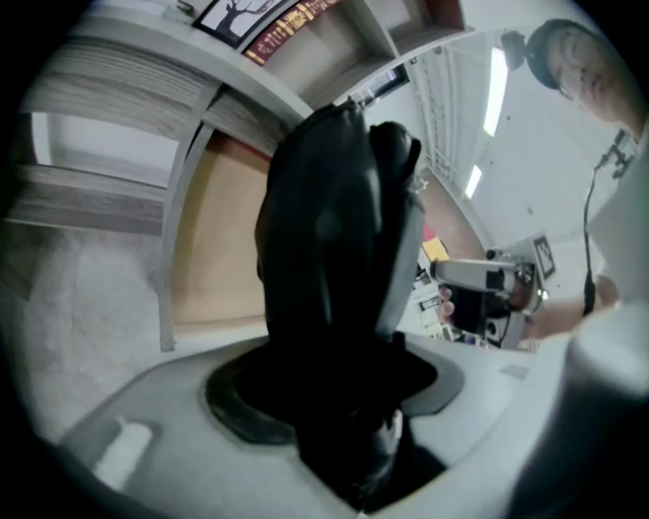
**Question:** Need the closer of the folded black umbrella near x=330, y=234 and pixel x=440, y=213 to the camera.
**Answer:** The folded black umbrella near x=330, y=234.

**Question:** Need the closer of pixel x=241, y=221 and pixel x=351, y=154 to the camera.
**Answer:** Pixel x=351, y=154.

**Question:** Need the closer of pixel x=422, y=268 and pixel x=319, y=165 to the camera.
**Answer:** Pixel x=319, y=165.

**Question:** Need the closer of pixel x=216, y=203 and pixel x=317, y=270 to the camera.
**Answer:** Pixel x=317, y=270.

**Question:** Next, the distance between pixel x=440, y=213 and the folded black umbrella near x=330, y=234. [mm]
**Answer:** About 5411 mm.

**Question:** Between pixel x=317, y=270 and pixel x=422, y=268, what's the distance? [mm]
**Answer:** About 2417 mm.

